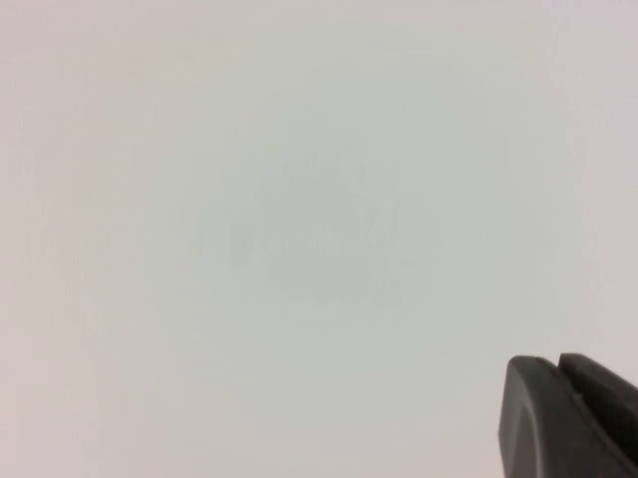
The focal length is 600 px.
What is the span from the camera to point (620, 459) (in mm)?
75

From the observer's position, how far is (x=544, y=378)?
0.10 m

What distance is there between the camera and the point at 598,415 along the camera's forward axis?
0.09 m

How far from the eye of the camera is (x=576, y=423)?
8.4 centimetres
